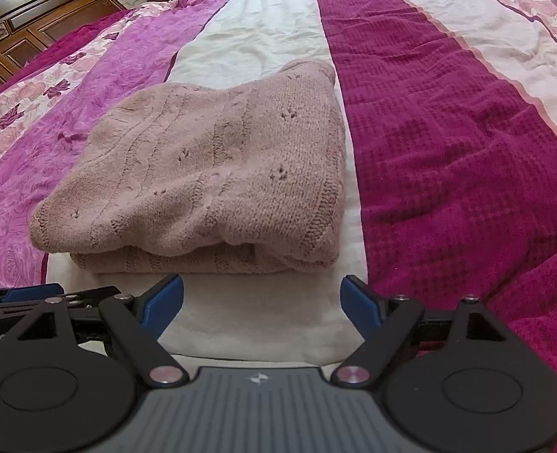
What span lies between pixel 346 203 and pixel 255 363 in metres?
0.118

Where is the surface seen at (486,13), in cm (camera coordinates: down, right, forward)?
(-36.0, 37.4, 36.6)

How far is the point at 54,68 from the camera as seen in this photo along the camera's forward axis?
30.08 inches

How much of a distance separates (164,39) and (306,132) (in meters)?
0.752

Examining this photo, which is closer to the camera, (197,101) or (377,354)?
(377,354)

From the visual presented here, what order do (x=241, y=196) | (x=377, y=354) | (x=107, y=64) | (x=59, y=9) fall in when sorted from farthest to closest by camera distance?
(x=59, y=9)
(x=107, y=64)
(x=241, y=196)
(x=377, y=354)

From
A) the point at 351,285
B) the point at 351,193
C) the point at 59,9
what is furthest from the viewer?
the point at 59,9

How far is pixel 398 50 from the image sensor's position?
1.187 ft

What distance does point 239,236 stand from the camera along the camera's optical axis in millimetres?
162

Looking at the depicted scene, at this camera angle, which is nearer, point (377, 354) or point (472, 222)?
point (377, 354)

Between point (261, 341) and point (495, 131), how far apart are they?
23.3 cm

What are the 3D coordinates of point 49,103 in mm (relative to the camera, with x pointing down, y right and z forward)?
(-317, -603, 626)

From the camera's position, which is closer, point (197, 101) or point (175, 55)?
point (197, 101)

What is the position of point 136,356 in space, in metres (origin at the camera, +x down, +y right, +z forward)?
(0.029, -0.031, 0.061)

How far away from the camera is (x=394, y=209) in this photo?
0.654ft

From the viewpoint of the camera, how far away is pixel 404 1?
47.4 centimetres

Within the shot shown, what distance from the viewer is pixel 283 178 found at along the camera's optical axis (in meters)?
0.164

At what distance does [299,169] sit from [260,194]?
25 mm

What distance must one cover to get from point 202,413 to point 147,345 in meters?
0.026

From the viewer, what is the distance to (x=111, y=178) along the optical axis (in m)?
0.222

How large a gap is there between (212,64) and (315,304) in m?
0.452

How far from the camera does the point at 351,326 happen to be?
0.571 ft

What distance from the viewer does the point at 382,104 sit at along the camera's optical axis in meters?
0.266
